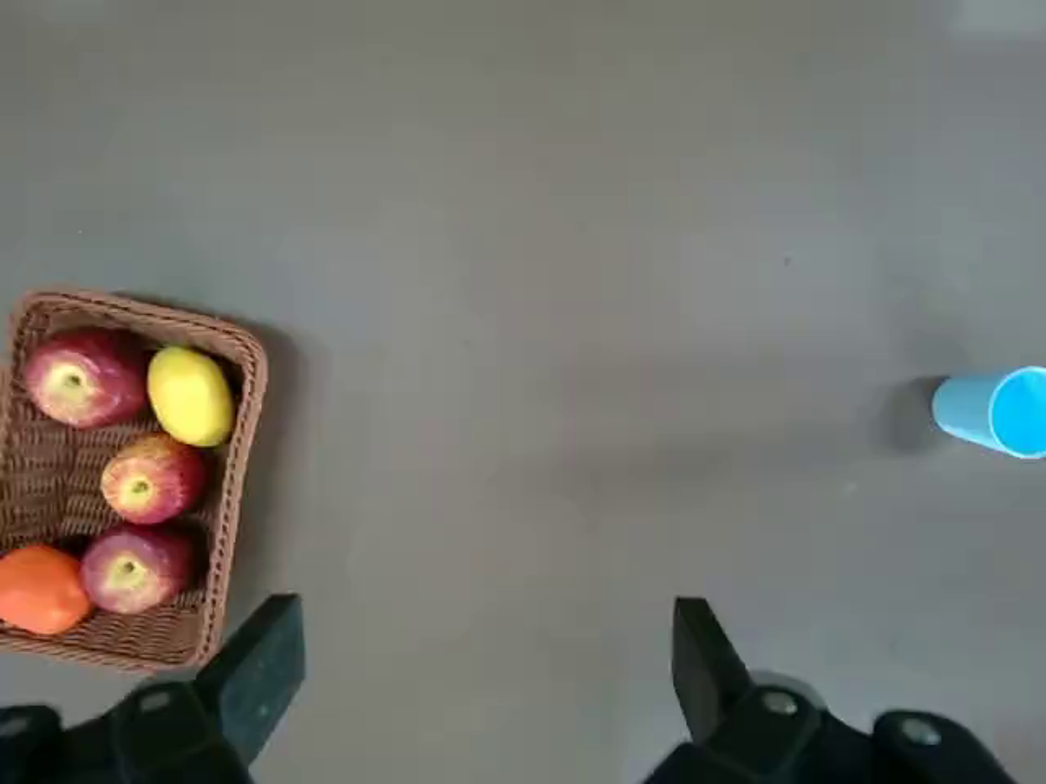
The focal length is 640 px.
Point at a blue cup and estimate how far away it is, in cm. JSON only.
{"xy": [992, 409], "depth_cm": 52.4}
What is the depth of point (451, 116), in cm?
54.9
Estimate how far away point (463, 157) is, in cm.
55.3
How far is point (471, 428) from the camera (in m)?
0.58
